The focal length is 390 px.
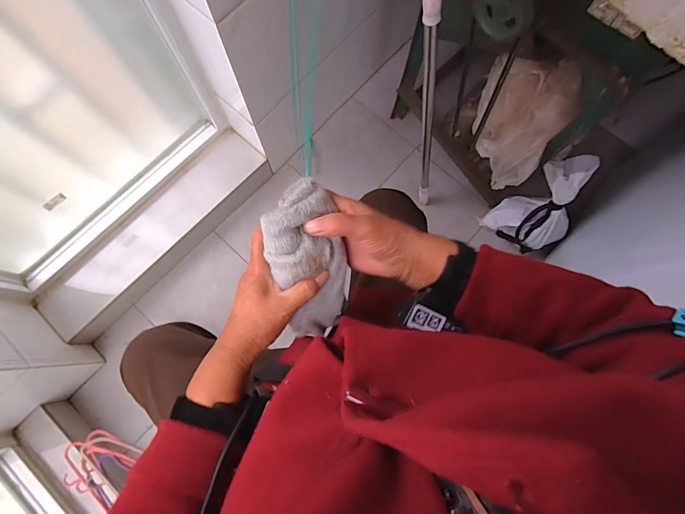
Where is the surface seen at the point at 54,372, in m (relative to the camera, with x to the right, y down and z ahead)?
(-0.751, 0.302, 1.006)

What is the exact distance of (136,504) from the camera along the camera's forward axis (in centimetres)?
31.3

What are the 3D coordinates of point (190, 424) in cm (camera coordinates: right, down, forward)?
(-13.4, 14.8, 34.4)

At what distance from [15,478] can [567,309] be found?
1.15 meters

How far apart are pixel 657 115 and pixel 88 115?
1.31m

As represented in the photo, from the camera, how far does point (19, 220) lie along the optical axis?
89.0 centimetres

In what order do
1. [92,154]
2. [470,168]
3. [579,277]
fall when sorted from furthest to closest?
[470,168] → [92,154] → [579,277]

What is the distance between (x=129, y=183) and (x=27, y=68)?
1.222 ft

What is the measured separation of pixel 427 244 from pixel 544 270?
114mm

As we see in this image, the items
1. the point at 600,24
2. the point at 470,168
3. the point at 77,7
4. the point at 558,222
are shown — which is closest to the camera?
the point at 600,24

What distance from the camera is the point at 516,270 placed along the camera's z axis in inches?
15.05

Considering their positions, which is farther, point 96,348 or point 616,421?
point 96,348

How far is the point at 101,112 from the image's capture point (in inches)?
33.94

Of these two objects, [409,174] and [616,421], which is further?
[409,174]

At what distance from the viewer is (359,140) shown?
3.980 feet

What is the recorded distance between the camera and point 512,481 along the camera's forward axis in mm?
140

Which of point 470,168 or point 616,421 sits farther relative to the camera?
point 470,168

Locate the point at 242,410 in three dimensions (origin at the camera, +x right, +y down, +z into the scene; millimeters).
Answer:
(-94, 144, 366)

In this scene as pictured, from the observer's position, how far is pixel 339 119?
1.21 metres

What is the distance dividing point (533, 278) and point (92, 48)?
87.8 centimetres

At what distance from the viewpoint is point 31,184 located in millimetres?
861

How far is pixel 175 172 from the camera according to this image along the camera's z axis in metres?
1.10

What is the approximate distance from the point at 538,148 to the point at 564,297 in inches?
24.07
